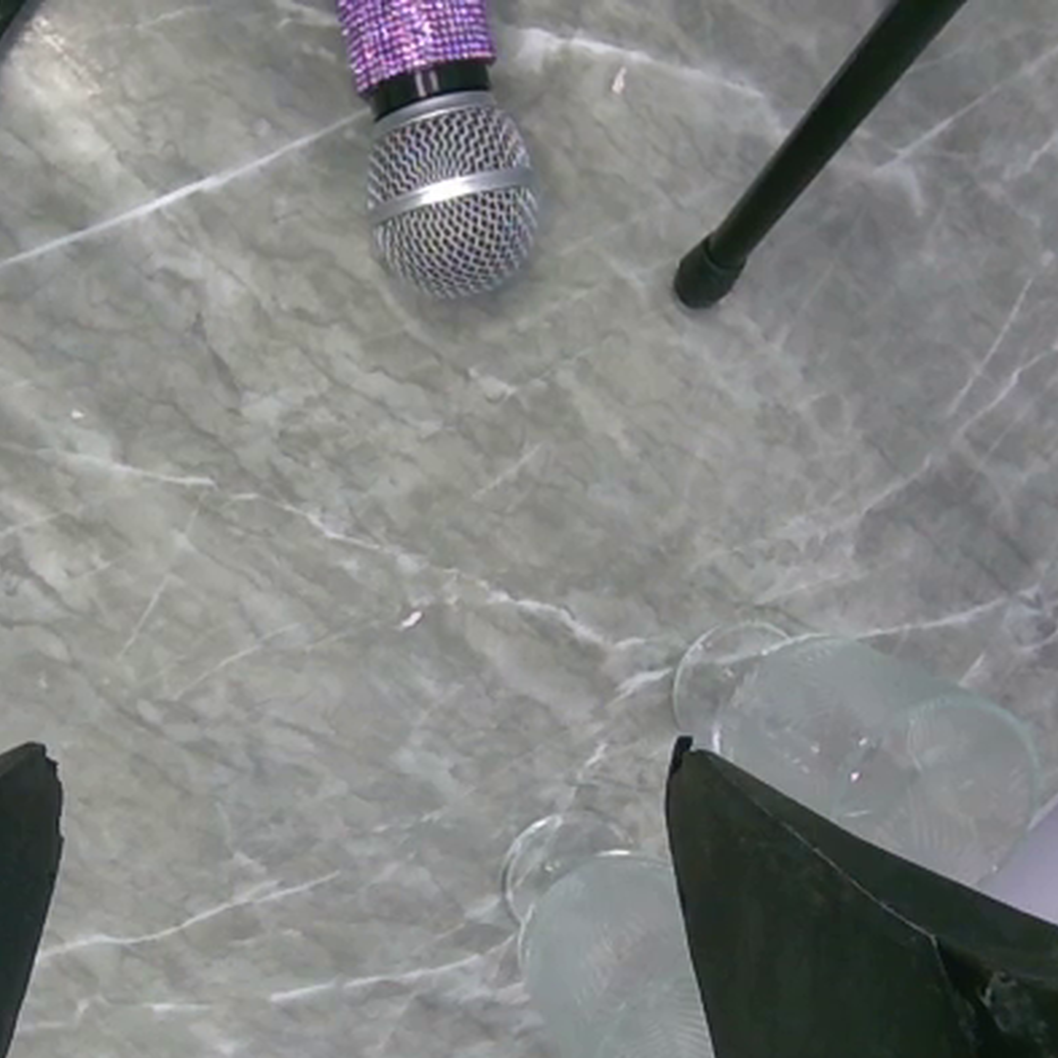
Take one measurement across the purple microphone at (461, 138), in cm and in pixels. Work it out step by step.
Physical span ~ 4.1 cm
Opposite edges: (373, 152), (516, 131)
Span in pixels = sqrt((516 - 373)**2 + (152 - 131)**2) = 145 px
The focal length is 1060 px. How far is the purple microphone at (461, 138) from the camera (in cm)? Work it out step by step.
Depth = focal length * physical span / span in pixels = 1060 * 4.1 / 145 = 30.0 cm
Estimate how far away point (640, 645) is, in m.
0.391
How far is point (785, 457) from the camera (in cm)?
38.2
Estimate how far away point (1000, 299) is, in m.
0.380
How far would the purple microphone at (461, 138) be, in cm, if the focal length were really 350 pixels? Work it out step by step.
Depth = focal length * physical span / span in pixels = 350 * 4.1 / 145 = 9.9 cm
